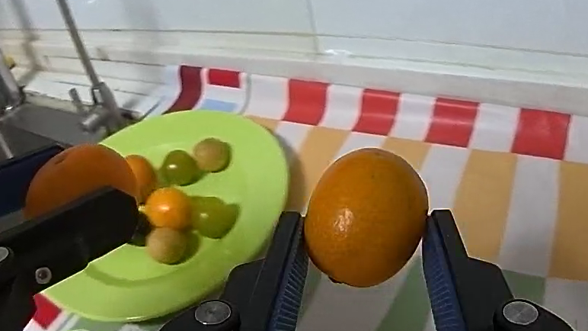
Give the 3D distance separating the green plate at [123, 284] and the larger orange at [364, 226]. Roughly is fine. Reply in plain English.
Around 25 centimetres, point to point.
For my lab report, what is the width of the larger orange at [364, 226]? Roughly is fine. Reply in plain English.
Around 3 centimetres, I'd say.
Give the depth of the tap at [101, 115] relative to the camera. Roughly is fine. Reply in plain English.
It's 44 centimetres away.
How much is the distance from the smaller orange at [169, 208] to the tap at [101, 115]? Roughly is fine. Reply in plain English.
20 centimetres or so.
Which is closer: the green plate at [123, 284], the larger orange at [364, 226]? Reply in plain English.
That would be the larger orange.
